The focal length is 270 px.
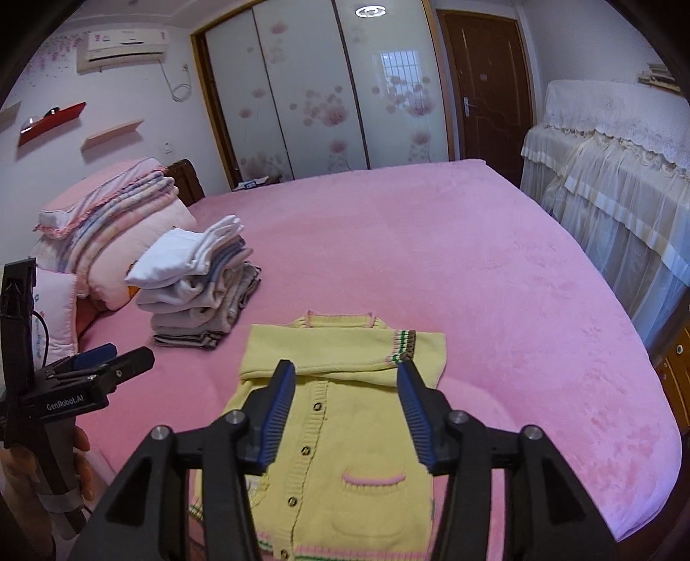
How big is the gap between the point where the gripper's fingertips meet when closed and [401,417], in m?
0.236

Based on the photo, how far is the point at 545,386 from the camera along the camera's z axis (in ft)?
0.943

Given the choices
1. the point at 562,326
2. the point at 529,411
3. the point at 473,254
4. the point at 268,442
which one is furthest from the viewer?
the point at 473,254

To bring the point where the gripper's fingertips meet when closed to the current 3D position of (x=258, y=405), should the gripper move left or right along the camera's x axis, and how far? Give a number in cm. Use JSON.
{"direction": "left", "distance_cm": 3.1}

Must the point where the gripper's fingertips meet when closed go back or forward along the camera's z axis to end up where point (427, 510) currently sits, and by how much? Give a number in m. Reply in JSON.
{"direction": "forward", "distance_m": 0.081}

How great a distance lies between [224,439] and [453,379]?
1.147 ft

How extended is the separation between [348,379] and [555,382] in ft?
1.048

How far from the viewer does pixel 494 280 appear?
48.6cm

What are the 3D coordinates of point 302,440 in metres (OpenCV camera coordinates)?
(-0.058, 0.192, 0.313)

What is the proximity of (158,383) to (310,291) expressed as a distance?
40.3 centimetres

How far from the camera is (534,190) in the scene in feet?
4.556

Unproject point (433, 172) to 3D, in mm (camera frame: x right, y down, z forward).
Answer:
(449, -642, 1204)

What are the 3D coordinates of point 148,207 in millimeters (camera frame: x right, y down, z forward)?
(-837, -382, 842)

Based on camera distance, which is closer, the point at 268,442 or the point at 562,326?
the point at 268,442

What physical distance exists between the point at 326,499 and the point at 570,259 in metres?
0.705

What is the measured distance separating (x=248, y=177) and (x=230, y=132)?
0.527 meters

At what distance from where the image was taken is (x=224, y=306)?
51.9cm

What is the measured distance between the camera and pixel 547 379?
0.969ft

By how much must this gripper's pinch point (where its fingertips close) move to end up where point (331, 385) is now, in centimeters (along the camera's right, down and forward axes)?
(-2.3, 9.5, 24.9)

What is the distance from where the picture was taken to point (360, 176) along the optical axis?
1377 mm

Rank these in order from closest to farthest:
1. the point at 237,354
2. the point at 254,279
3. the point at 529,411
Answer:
the point at 529,411 → the point at 237,354 → the point at 254,279

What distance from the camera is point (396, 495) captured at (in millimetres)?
235

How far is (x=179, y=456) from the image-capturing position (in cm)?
5.7

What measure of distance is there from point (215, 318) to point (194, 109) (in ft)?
7.876

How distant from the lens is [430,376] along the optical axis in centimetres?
35.2

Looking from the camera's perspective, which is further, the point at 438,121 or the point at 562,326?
the point at 438,121
